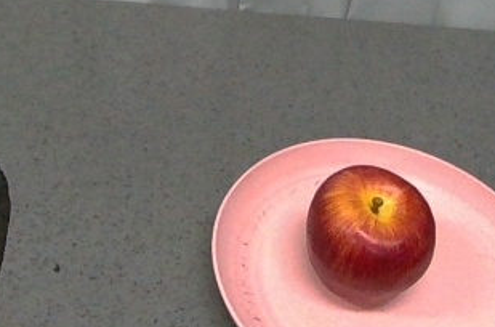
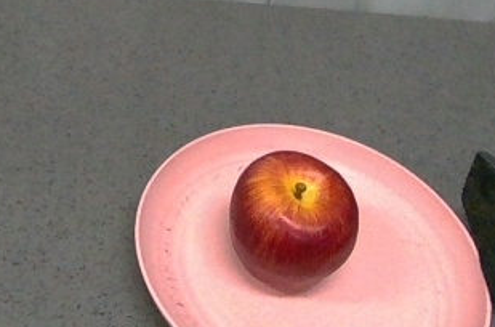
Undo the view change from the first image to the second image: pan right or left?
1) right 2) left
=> 2
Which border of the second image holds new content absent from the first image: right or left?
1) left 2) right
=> 2
